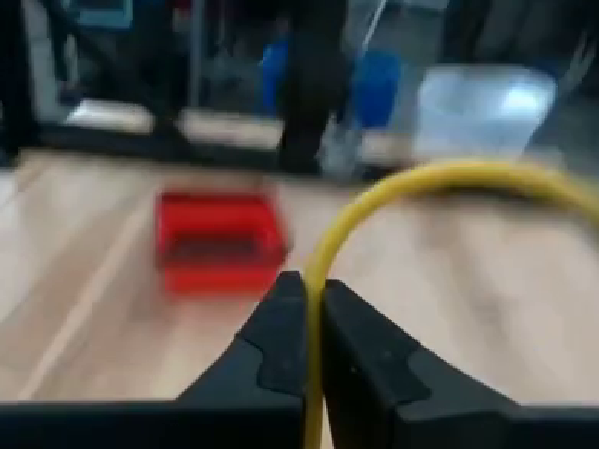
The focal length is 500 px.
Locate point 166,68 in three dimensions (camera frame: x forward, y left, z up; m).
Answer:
(2.492, 0.687, 0.804)

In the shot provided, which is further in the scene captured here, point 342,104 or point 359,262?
point 342,104

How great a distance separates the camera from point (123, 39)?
2.406 m

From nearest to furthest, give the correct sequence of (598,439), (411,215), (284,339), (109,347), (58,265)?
1. (598,439)
2. (284,339)
3. (109,347)
4. (58,265)
5. (411,215)

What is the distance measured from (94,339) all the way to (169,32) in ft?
7.767

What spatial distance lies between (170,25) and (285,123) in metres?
2.137

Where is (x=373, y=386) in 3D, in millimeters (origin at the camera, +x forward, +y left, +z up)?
(67, -10, -22)

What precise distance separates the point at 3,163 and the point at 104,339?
1.130 feet

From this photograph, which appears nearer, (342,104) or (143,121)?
(342,104)

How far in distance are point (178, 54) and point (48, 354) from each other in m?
2.455

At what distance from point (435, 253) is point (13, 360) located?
0.404 meters

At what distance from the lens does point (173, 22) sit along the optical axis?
2.517 meters

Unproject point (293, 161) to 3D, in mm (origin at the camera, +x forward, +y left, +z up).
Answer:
(627, 9, 79)

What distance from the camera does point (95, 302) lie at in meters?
0.404

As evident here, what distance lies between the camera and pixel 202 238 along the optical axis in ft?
1.621

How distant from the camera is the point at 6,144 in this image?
0.616 metres

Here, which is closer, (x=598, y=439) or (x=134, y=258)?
(x=598, y=439)

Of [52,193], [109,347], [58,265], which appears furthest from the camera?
[52,193]

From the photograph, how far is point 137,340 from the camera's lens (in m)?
0.376

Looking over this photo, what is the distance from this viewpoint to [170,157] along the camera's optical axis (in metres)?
0.627

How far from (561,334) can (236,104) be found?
258.0cm

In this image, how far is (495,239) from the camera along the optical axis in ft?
1.896

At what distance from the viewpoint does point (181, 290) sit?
0.417 meters
